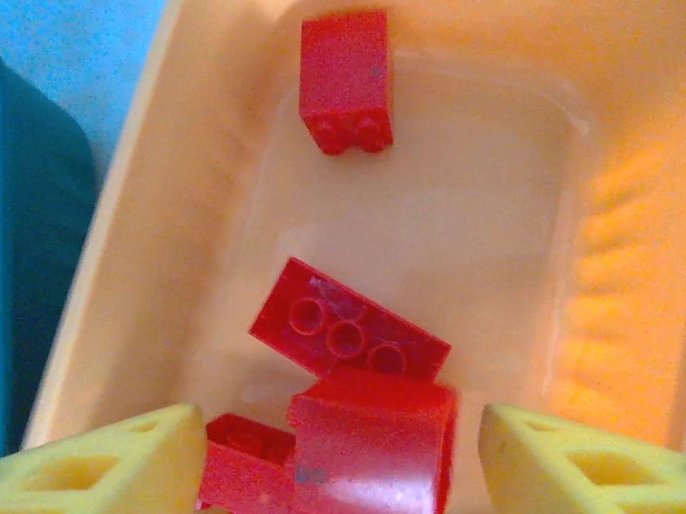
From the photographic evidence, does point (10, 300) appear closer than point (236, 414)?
Yes

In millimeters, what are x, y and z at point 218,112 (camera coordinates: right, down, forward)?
(-46, -53, 161)

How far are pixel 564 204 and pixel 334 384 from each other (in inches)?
4.40

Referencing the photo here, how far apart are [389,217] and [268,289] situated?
0.06 meters

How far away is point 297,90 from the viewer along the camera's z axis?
0.19 m

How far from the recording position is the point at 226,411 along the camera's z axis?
173 mm

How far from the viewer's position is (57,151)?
0.17 metres

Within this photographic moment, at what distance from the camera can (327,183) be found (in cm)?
18.2

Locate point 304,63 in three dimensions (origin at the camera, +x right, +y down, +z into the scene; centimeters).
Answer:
(-1.4, -7.0, 15.8)

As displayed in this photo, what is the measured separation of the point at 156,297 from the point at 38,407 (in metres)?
0.05

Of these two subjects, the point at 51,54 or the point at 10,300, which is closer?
the point at 10,300

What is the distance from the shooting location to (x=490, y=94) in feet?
0.58

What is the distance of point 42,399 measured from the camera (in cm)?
12.0

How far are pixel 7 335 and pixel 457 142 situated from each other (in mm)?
169

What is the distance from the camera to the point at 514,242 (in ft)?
0.55

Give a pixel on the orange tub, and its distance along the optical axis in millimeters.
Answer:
(606, 269), 146 millimeters

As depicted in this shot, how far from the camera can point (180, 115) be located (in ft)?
0.47

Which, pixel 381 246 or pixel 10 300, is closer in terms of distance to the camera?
pixel 10 300
